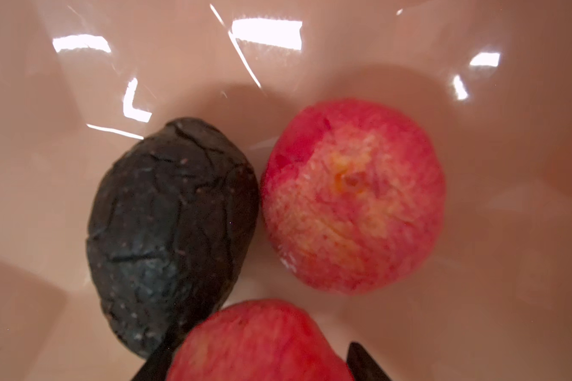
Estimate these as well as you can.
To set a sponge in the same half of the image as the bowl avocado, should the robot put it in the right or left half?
left

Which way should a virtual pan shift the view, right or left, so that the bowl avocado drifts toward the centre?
left

